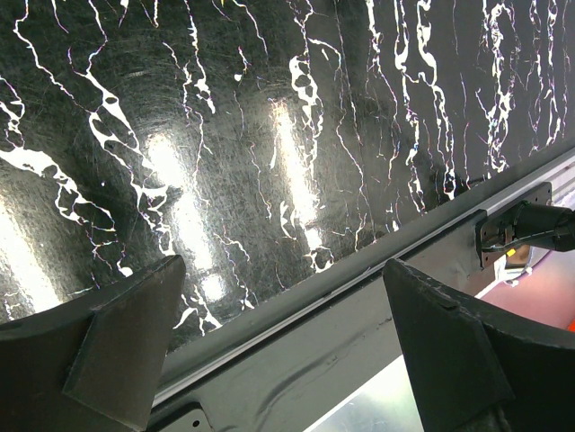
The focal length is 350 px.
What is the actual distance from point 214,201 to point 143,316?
189 mm

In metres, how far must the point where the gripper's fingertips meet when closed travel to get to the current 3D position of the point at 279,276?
0.188

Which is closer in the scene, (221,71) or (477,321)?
(477,321)

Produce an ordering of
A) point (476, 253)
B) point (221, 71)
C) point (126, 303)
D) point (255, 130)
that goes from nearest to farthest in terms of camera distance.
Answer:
point (126, 303) < point (221, 71) < point (255, 130) < point (476, 253)

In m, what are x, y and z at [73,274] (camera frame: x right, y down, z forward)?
(-0.151, 0.039, 0.244)

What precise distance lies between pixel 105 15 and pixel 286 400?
1.200ft

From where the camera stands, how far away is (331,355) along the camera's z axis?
0.381 m

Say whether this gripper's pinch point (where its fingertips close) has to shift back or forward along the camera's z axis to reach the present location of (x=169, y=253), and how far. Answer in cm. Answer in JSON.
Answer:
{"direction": "forward", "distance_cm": 12.7}

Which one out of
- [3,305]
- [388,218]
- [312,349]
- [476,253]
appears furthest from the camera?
[476,253]

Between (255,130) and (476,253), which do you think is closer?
(255,130)

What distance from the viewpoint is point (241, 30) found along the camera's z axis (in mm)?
276

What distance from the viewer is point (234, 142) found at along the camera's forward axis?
289 millimetres

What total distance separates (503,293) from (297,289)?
1.311 ft

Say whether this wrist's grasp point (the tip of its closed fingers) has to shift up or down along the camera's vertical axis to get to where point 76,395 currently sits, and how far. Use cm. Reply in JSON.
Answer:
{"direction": "down", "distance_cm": 1.8}

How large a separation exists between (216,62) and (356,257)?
238 millimetres

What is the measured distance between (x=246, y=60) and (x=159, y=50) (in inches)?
2.68

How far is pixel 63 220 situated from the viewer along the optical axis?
23.5 cm

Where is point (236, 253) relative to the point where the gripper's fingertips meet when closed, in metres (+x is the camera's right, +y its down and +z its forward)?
(-0.044, 0.010, 0.157)

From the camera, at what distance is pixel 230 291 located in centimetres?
30.9

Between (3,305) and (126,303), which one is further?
(3,305)

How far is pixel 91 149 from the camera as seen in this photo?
23.7 cm

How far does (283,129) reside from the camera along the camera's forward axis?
0.309 metres

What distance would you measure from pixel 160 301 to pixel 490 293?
0.552 meters

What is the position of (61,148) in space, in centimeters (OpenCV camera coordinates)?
(-14.9, -4.6, 22.8)

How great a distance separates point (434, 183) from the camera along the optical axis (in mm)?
428

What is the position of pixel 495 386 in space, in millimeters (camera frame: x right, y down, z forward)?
(43, 34, 71)

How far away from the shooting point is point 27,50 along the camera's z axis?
21.1 centimetres
